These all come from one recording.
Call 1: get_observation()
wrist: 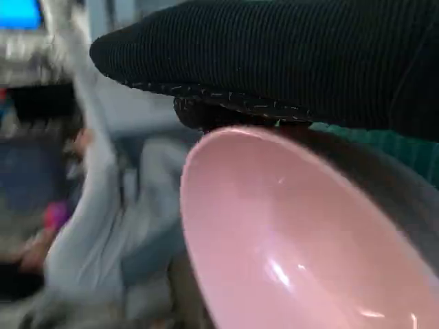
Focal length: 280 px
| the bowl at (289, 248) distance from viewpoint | 5.8 inches |
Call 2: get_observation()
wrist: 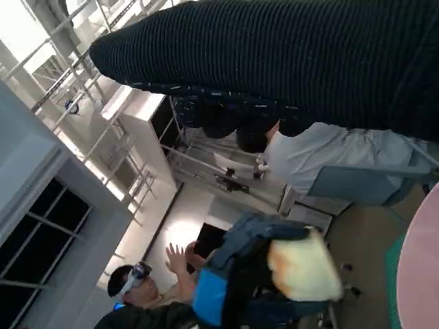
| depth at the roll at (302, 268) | 7.4 inches |
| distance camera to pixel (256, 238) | 7.9 inches |
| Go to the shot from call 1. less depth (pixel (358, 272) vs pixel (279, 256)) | pixel (358, 272) |
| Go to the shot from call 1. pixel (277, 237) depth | 5.8 inches |
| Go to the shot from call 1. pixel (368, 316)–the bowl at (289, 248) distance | 1.8 inches |
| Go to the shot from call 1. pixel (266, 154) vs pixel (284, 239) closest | pixel (266, 154) |
